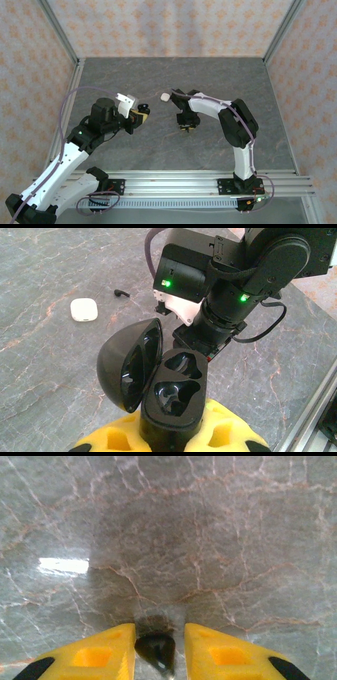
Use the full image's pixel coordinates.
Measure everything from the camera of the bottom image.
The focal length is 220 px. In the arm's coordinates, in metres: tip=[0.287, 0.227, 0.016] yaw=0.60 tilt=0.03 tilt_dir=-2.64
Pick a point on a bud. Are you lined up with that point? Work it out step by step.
Bud: pixel (156, 650)
Where the gripper would land: (160, 633)
Error right in the image ≈ -0.002 m
Error up in the image ≈ -0.001 m
Image right, in the arm's axes = (cos(yaw), sin(yaw)) = (cos(0.60), sin(0.60)) = (0.825, 0.565)
Image up, in the arm's axes = (-sin(yaw), cos(yaw)) = (-0.565, 0.825)
Move = error right · image right + error up · image up = -0.002 · (0.825, 0.565) + (-0.001) · (-0.565, 0.825) = (-0.001, -0.002) m
Goal = tip + move = (0.287, 0.227) + (-0.001, -0.002) = (0.286, 0.225) m
Distance to move = √((-0.001)² + (-0.002)²) = 0.002 m
Lined up (within 0.02 m)? 0.002 < 0.02, so yes
